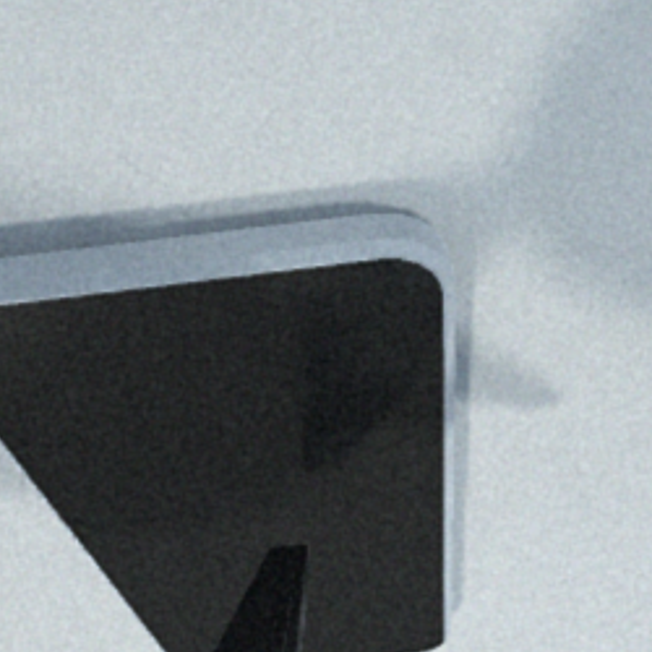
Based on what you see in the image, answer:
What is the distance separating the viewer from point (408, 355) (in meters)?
0.116

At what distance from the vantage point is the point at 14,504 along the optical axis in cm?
15.3

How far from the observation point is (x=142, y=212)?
0.344ft

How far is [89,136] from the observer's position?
9.7 cm

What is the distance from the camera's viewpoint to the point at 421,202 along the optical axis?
4.18 inches

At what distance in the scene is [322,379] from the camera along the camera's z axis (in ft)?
0.390

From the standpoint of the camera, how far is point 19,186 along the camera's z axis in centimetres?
10.1

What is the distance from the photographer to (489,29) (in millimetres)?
89

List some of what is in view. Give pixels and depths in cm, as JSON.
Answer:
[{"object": "phone", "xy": [230, 418], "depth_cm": 12.4}]
